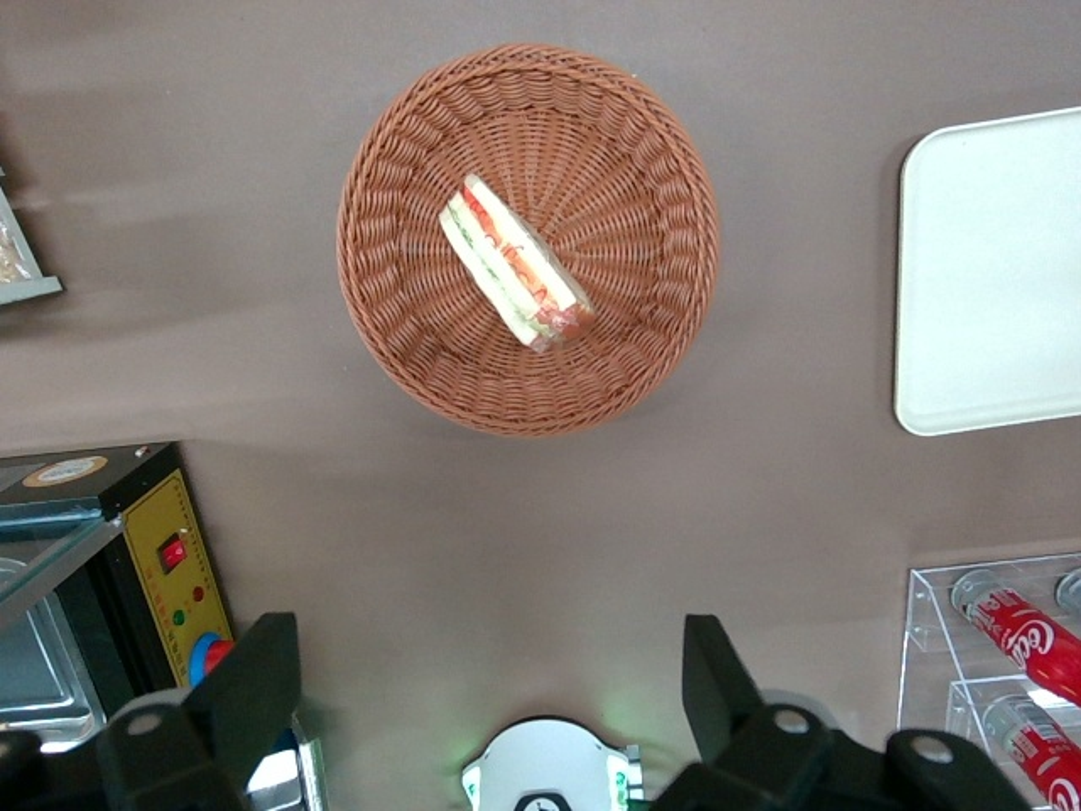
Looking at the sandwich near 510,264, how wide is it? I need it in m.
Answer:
Probably around 0.054 meters.
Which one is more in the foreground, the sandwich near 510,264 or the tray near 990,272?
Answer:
The sandwich is closest.
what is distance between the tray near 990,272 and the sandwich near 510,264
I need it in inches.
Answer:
roughly 16.6 inches
